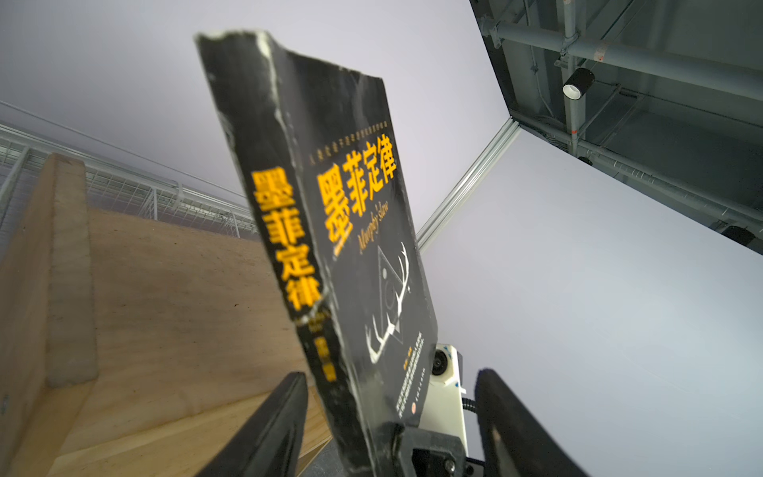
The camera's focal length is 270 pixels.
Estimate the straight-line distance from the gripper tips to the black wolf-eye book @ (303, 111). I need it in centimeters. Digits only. 9.0
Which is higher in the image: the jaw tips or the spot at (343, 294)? the spot at (343, 294)
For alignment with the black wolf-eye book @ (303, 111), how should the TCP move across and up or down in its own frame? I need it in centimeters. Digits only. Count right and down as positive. [-2.4, -8.2]
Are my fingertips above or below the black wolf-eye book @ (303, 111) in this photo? below
